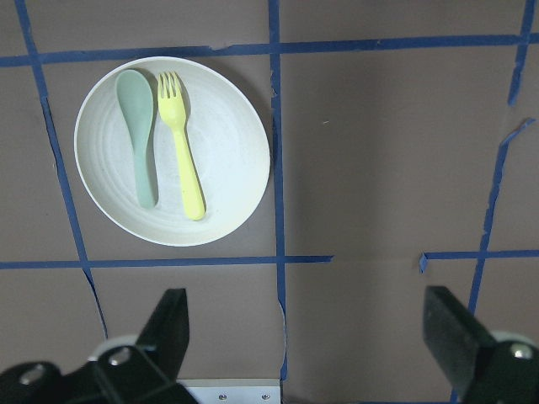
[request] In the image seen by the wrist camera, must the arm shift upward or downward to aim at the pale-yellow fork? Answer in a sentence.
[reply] In the gripper's camera frame, the direction toward the pale-yellow fork is up.
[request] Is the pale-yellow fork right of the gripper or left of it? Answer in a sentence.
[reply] Compared with the jaws, the pale-yellow fork is off to the left.
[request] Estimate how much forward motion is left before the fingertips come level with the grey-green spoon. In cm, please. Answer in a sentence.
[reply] In the gripper's forward direction, the gap from the tips to the grey-green spoon measures 25.6 cm.
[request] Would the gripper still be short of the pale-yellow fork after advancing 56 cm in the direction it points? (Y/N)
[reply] N
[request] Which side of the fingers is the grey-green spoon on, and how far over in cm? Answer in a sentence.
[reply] The sideways correction needed to align the end effector with the grey-green spoon is 15.6 cm left.
